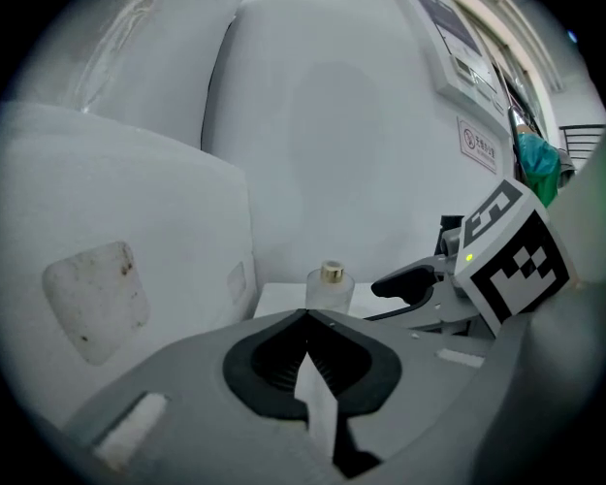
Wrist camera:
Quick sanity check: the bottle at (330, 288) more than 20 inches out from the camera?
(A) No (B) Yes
(A)
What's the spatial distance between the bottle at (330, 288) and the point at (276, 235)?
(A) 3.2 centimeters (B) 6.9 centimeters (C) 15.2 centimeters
(C)
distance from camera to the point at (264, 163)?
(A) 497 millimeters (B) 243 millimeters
(B)
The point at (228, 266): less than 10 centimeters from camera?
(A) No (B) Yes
(A)
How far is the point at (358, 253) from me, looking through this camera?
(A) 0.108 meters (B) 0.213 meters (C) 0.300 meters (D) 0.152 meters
(C)
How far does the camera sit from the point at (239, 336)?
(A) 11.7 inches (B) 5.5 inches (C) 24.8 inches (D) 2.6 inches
(D)
